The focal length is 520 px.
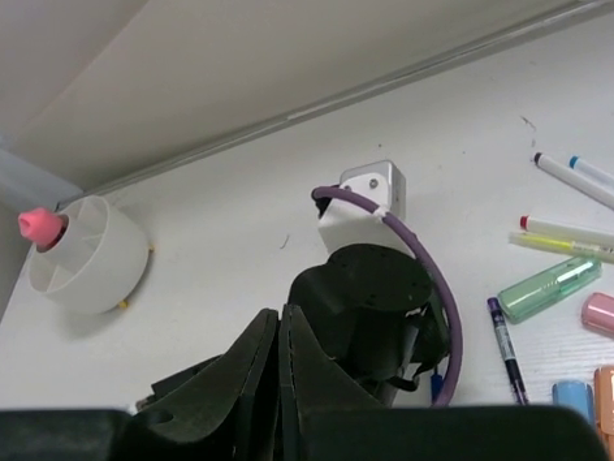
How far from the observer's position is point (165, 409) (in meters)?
0.076

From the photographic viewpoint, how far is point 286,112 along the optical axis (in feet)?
2.524

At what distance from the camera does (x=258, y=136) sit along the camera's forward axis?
76.0cm

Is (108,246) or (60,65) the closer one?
(108,246)

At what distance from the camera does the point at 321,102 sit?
28.81 inches

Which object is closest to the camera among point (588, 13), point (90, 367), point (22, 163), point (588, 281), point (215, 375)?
point (215, 375)

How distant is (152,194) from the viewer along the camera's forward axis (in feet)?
2.652

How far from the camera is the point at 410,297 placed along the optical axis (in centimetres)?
25.9

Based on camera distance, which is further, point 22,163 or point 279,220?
point 22,163

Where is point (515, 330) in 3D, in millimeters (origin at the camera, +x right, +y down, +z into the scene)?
(175, 84, 430)

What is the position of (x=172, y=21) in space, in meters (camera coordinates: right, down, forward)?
(-0.167, -0.258, 0.641)

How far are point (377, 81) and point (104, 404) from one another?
0.541 meters

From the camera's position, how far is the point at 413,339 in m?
0.273

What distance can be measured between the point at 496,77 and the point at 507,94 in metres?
0.033

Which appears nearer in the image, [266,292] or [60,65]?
[266,292]

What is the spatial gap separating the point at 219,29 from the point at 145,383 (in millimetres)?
443

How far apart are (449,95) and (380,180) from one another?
31.6 centimetres

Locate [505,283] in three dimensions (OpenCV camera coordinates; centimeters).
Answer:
(17.6, 4.7, 45.6)

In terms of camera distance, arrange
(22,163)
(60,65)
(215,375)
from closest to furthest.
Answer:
(215,375)
(60,65)
(22,163)

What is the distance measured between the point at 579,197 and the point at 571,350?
5.71 inches

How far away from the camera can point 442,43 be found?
0.663m

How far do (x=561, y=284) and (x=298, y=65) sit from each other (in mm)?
441

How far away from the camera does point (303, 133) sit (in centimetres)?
70.5
